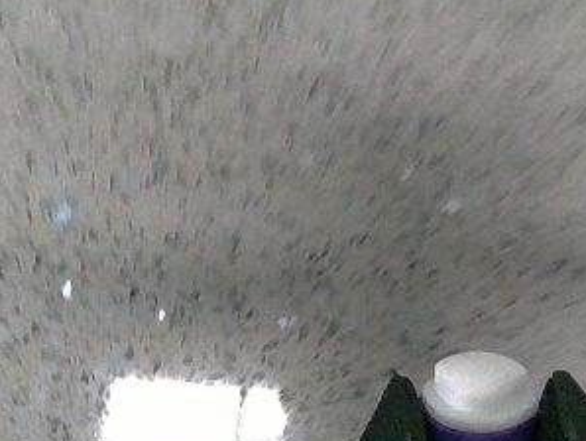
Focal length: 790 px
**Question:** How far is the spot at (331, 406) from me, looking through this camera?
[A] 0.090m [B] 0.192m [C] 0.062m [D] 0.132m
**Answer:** [B]

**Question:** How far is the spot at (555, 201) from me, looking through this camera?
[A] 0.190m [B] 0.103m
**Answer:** [A]

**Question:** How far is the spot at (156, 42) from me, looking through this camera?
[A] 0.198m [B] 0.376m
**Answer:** [A]

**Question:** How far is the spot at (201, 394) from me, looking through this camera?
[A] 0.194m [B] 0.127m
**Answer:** [A]

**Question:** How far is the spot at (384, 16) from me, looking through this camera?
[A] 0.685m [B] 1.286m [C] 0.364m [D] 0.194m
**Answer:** [D]

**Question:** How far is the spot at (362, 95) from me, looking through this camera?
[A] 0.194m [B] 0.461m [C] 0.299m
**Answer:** [A]

